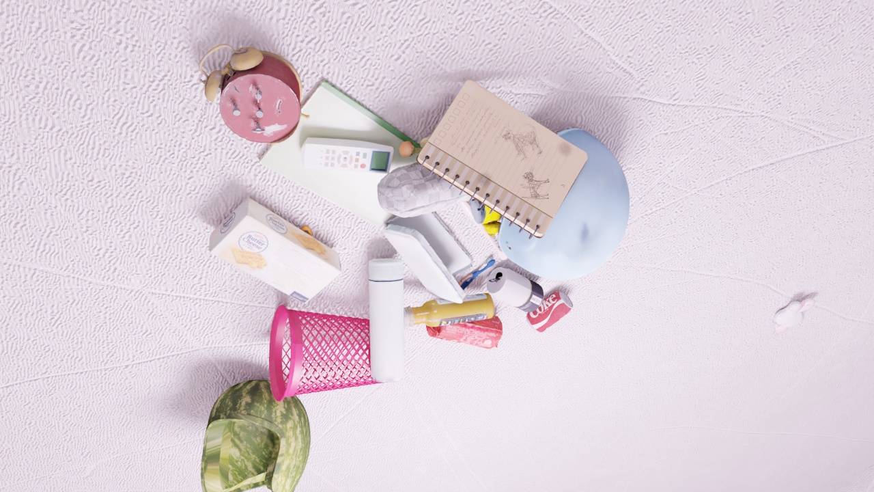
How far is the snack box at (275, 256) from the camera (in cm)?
110.1
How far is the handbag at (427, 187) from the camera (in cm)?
100.2
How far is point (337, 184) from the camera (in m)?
1.033
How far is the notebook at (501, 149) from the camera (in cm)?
95.1
